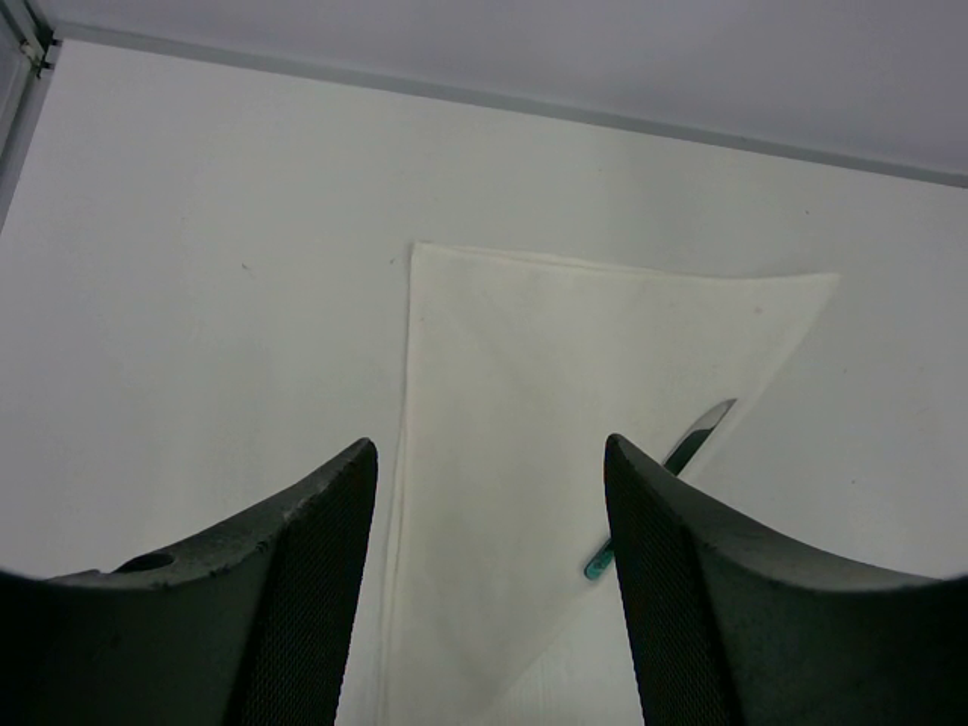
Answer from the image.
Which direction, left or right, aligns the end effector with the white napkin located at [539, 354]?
right
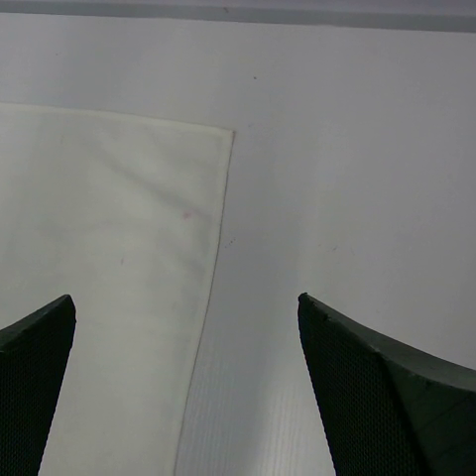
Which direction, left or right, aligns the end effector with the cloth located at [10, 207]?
left
